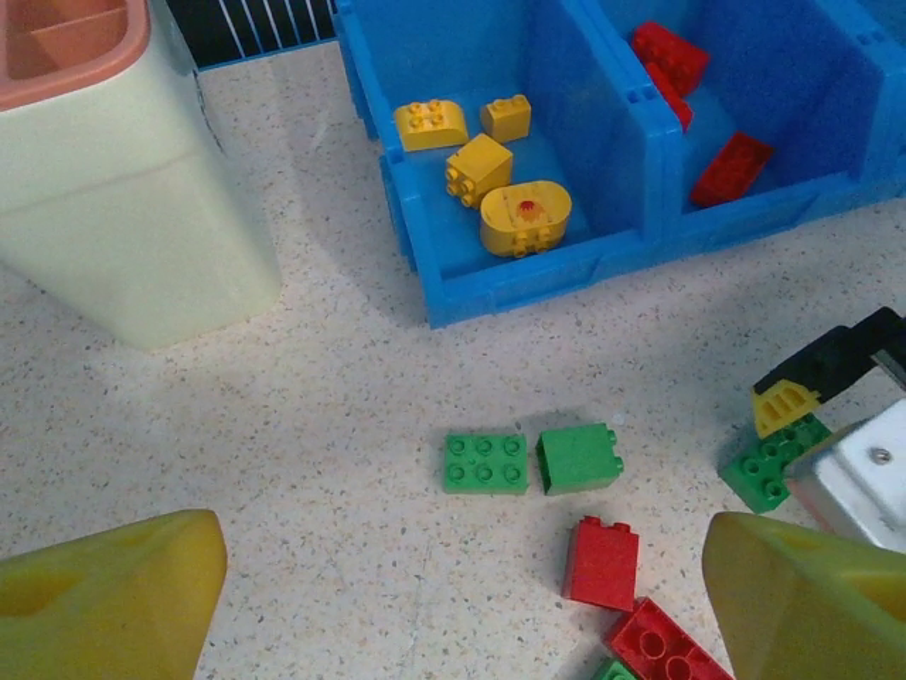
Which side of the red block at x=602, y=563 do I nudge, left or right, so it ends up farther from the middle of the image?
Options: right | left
left
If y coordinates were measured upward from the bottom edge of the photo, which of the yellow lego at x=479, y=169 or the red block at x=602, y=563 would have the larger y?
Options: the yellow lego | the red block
the yellow lego
